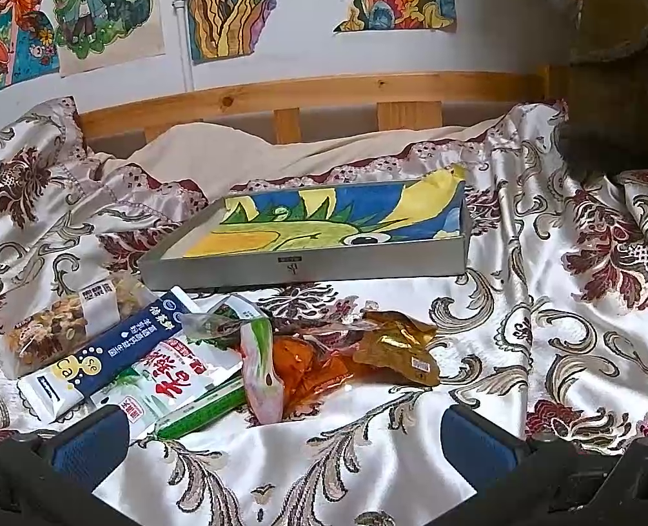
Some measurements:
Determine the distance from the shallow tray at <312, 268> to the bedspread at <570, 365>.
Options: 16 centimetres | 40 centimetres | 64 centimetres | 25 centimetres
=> 25 centimetres
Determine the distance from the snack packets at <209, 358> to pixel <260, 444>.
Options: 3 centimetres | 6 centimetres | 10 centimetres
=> 10 centimetres
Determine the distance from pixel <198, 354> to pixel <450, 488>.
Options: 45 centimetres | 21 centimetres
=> 21 centimetres
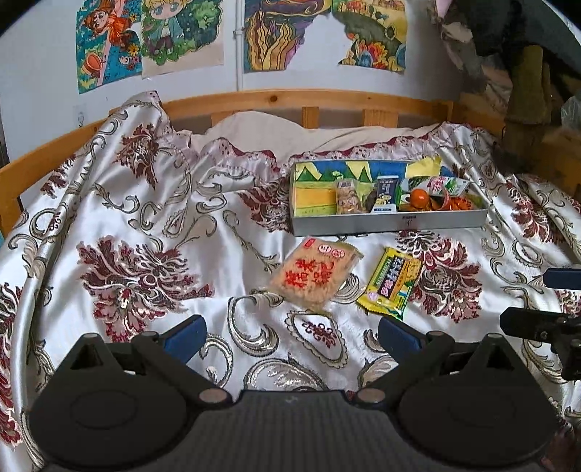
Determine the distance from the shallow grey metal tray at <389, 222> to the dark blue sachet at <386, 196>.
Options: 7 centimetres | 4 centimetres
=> 7 centimetres
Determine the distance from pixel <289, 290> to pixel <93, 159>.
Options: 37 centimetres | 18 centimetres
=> 37 centimetres
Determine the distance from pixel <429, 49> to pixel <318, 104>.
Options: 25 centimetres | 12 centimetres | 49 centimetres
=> 49 centimetres
